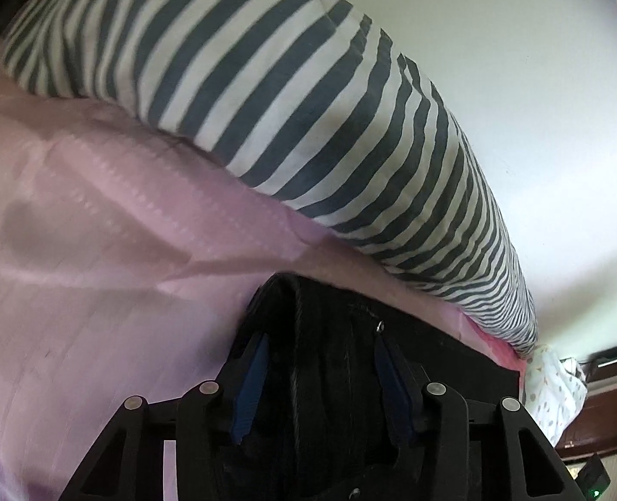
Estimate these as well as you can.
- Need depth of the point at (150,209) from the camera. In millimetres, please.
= 113
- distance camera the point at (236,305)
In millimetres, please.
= 129
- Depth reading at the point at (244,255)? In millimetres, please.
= 140
